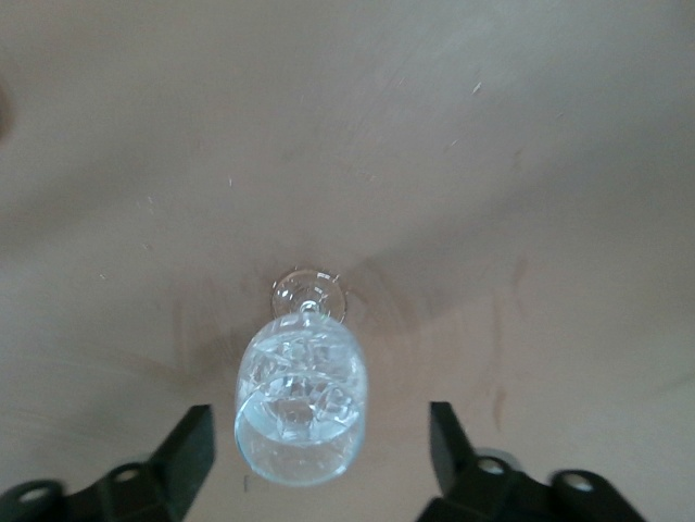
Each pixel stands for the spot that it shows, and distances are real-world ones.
How much distance lies between pixel column 240, row 66 and pixel column 47, row 420, point to point? Tell me briefly.
38.3 centimetres
Estimate the camera's range to pixel column 338, row 255. Tell me briefly.
Looks like 38.7 centimetres.
what is distance of pixel column 47, row 420 to the camera
Tell me briefly.
The depth is 40.8 centimetres.
